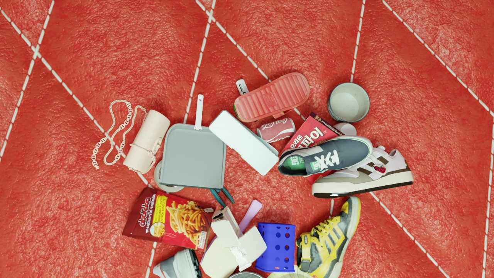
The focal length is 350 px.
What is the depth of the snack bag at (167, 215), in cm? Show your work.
Edges: (130, 211), (210, 229)
True size across the line of sight ≈ 20.9 cm
Apparent size = √((210 − 130)² + (229 − 211)²) = 82 px
Depth = focal length × true size / apparent size = 350 × 20.9 / 82 = 89.2 cm
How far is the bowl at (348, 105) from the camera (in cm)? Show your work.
Edges: (327, 103), (370, 103)
True size across the line of sight ≈ 12.0 cm
Apparent size = 370 − 327 = 43 px
Depth = focal length × true size / apparent size = 350 × 12.0 / 43 = 97.7 cm
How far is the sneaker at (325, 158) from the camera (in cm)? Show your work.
Edges: (278, 168), (372, 144)
True size across the line of sight ≈ 23.9 cm
Apparent size = √((372 − 278)² + (168 − 144)²) = 97 px
Depth = focal length × true size / apparent size = 350 × 23.9 / 97 = 86.2 cm
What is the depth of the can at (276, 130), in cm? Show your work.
Edges: (258, 135), (294, 124)
True size across the line of sight ≈ 10.5 cm
Apparent size = √((294 − 258)² + (135 − 124)²) = 38 px
Depth = focal length × true size / apparent size = 350 × 10.5 / 38 = 96.7 cm
